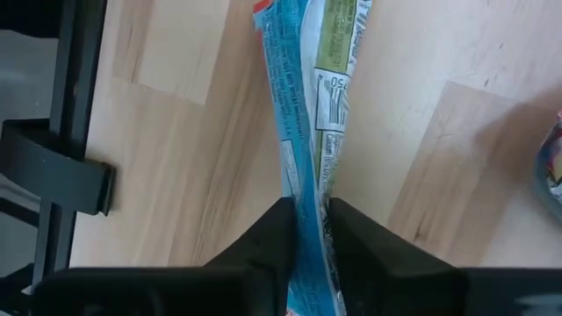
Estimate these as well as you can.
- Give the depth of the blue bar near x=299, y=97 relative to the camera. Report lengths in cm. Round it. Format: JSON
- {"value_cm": 9}
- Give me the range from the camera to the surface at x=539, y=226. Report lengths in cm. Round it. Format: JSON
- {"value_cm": 10}
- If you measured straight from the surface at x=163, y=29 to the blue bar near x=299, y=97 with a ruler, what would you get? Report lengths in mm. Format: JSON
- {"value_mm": 72}
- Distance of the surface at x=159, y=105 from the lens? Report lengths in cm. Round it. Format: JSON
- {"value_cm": 13}
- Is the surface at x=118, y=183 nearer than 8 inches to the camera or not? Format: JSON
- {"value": true}
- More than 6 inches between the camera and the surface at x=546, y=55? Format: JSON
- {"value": false}
